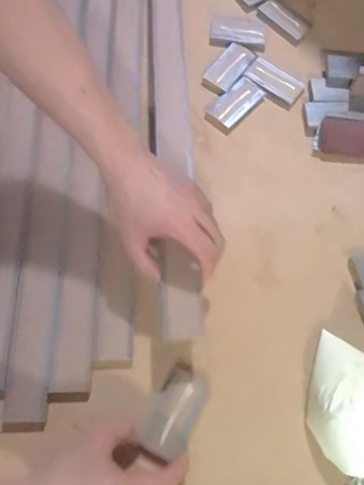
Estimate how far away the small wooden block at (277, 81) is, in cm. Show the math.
Edge pixels: (250, 65), (299, 97)
Actual size: about 8.1 cm
Size in the image = sqrt((299 - 250)^2 + (97 - 65)^2) = 59 px
Focal length: about 430 px
Distance = focal length * actual size / size in the image = 430 * 8.1 / 59 = 59.0 cm
